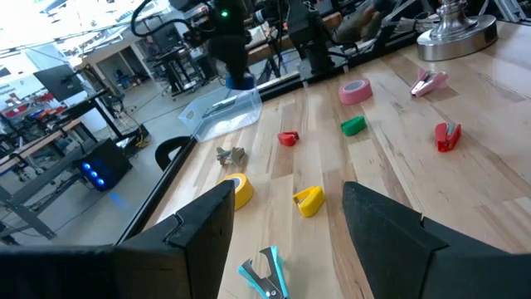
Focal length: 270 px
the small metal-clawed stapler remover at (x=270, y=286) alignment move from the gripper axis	left: 0.008 meters, then down: 0.150 meters
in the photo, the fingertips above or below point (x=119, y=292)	above
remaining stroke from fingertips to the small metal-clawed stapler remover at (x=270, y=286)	0.098 meters
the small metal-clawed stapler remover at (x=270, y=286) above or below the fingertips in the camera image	below
